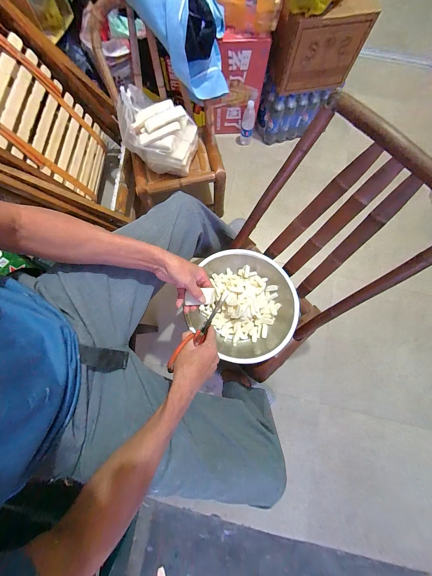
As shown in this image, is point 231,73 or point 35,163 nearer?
point 35,163

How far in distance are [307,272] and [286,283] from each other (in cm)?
7.7

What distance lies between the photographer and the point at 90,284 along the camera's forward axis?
45.0cm

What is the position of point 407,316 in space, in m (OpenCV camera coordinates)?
(0.913, 0.134, 1.028)

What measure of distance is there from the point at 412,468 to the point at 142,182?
63.53 inches

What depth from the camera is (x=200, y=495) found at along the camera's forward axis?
390 mm

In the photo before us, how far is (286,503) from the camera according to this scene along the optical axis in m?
0.869

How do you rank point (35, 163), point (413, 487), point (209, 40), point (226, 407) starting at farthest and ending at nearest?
point (413, 487) > point (35, 163) > point (209, 40) > point (226, 407)

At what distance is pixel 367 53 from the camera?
134.2 centimetres

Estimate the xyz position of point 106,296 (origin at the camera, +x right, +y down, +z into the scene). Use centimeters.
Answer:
(-23.3, 1.8, 45.7)

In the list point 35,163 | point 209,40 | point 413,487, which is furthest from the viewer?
point 413,487

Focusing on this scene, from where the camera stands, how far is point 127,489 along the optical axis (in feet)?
1.071

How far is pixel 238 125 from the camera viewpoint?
1.174 m

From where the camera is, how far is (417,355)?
3.265 ft

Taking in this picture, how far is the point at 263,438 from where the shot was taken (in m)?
0.429

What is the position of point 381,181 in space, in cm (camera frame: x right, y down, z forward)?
(34.3, -22.1, 44.7)

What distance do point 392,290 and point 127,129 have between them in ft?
4.258

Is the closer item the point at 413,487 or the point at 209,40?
the point at 209,40

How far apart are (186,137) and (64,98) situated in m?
0.495

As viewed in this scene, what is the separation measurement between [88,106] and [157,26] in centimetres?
43.3

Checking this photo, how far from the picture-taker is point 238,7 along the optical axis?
782mm

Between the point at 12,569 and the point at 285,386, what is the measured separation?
0.894 m

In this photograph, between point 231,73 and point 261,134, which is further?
point 261,134
